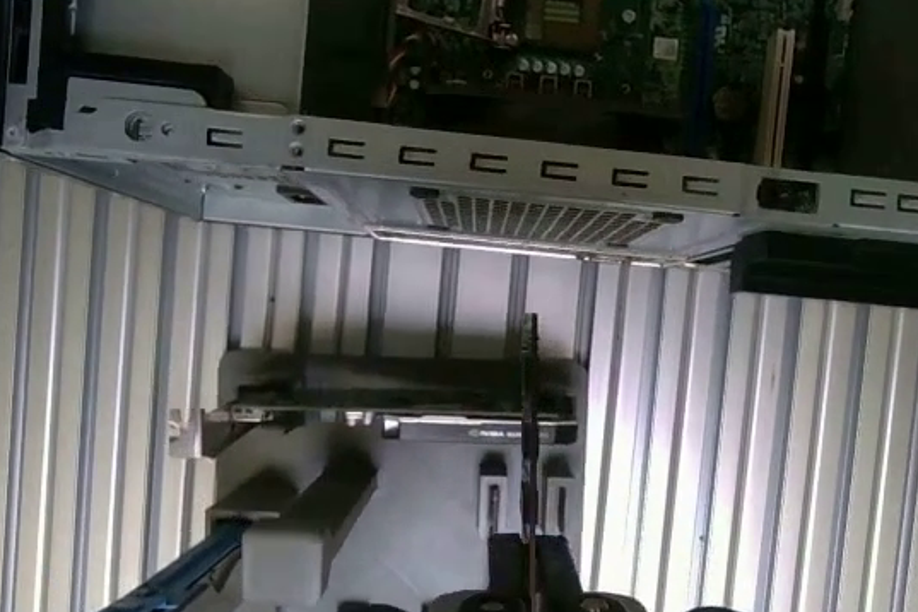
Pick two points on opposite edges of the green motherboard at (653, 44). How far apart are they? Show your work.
Real size ≈ 24.5 cm
Edge pixels: (394, 44), (847, 44)
Size in the image = 847 - 394 = 453 px
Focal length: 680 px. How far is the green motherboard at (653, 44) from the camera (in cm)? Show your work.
Depth = focal length · real size / size in the image = 680 · 24.5 / 453 = 36.8 cm
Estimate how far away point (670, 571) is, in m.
0.39
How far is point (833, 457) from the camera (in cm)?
38.7
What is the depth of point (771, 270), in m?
0.24
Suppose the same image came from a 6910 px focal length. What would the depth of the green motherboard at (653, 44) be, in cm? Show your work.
Depth = focal length · real size / size in the image = 6910 · 24.5 / 453 = 373.7 cm
